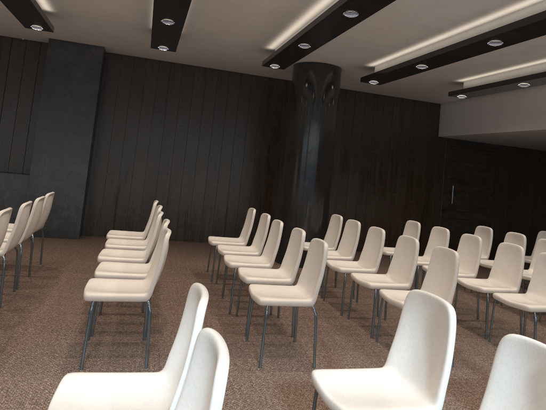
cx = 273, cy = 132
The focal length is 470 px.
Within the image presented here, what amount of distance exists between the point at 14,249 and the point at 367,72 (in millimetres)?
5809

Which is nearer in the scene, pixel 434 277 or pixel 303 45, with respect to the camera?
pixel 434 277

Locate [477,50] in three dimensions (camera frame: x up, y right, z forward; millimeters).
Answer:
(888, 2209, 5049)

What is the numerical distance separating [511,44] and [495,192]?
6276 millimetres

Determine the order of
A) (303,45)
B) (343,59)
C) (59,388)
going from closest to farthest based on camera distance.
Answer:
(59,388) < (303,45) < (343,59)

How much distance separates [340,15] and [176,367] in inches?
132

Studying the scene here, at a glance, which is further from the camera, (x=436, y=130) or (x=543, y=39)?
(x=436, y=130)

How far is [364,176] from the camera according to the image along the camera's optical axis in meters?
9.30

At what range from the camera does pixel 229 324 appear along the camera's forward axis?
4202 mm

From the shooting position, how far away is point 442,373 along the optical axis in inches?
80.3

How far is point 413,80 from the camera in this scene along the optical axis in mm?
7916

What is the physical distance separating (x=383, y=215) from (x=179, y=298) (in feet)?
18.1

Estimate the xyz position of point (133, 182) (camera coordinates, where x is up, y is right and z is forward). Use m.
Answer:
(-0.87, -2.42, 8.12)

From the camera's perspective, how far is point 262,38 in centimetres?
626

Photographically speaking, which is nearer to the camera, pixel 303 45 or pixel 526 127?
pixel 303 45

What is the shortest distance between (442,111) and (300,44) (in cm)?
537

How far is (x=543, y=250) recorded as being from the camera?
600cm

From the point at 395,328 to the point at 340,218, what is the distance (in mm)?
1868

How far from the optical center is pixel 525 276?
5.61 m

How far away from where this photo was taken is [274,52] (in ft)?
20.6

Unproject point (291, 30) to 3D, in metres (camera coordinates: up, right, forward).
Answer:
(1.26, 0.23, 5.80)

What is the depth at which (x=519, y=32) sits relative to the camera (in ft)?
14.3

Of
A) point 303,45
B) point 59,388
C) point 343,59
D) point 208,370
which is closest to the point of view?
point 208,370
